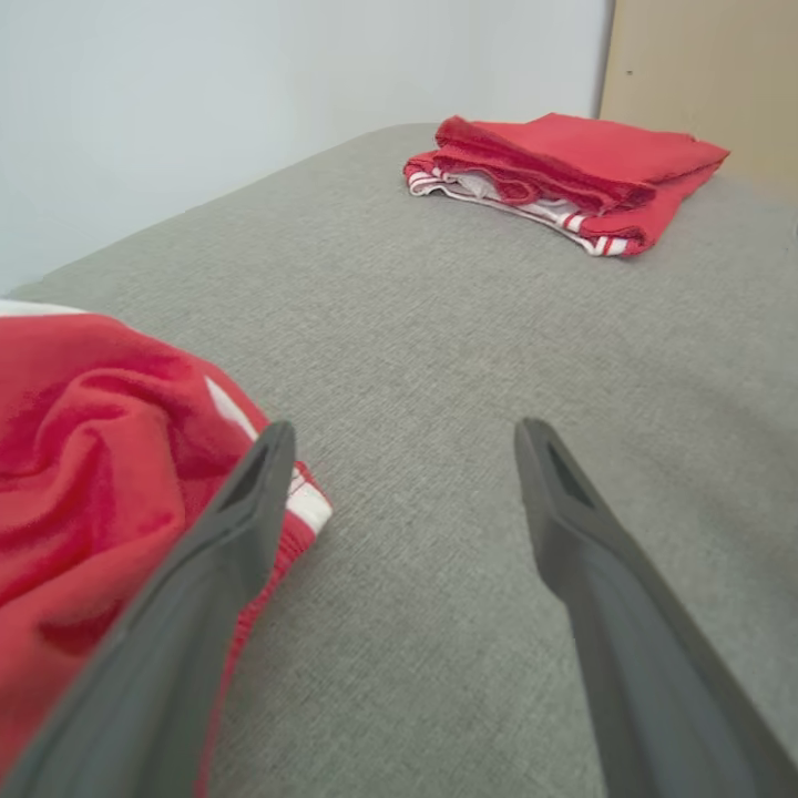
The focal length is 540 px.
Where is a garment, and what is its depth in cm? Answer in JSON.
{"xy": [592, 175], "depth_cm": 31.6}
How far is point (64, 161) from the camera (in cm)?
47.4
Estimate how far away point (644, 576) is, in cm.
7.1
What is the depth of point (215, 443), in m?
0.134
